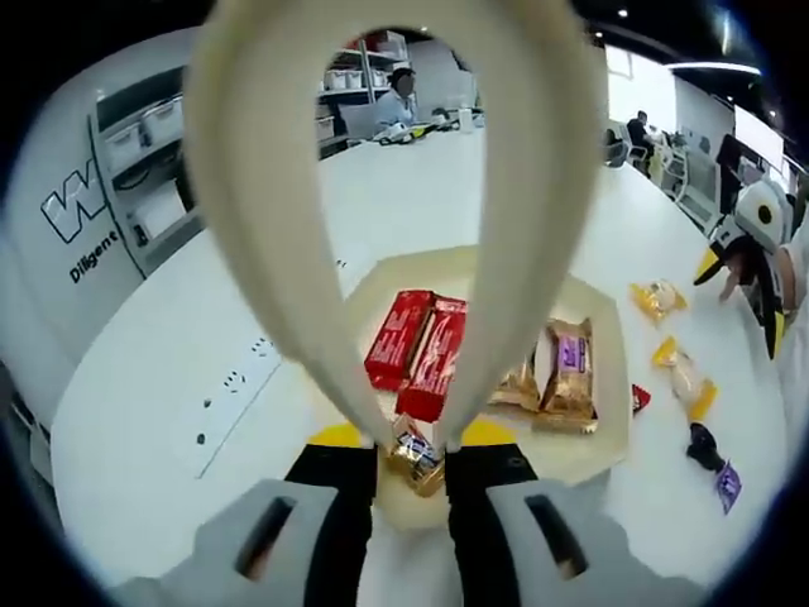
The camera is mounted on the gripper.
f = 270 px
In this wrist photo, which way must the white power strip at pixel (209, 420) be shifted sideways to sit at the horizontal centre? right
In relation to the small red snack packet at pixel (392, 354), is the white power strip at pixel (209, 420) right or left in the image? left
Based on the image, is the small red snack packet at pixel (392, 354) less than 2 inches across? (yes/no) Yes
